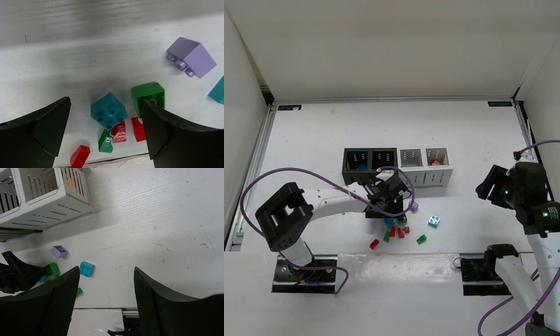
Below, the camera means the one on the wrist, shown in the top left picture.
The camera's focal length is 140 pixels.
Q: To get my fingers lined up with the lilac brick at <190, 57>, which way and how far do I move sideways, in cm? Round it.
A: right 8 cm
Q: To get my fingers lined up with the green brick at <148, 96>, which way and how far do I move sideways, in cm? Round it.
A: right 5 cm
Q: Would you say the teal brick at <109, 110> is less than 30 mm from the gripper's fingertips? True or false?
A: true
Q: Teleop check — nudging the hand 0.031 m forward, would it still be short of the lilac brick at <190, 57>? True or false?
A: false
